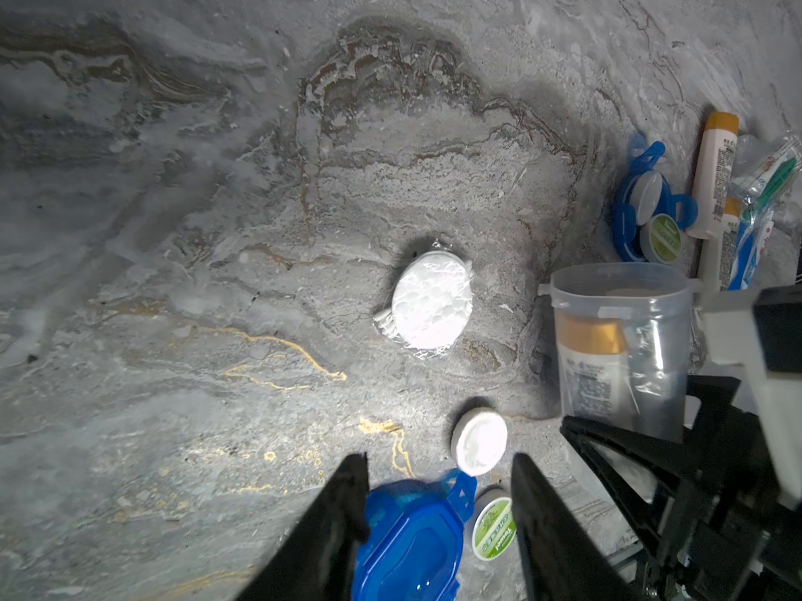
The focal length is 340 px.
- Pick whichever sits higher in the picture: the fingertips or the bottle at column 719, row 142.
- The bottle at column 719, row 142.
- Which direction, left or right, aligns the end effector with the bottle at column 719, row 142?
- Right.
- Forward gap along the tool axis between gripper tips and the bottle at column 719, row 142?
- Roughly 30.8cm.
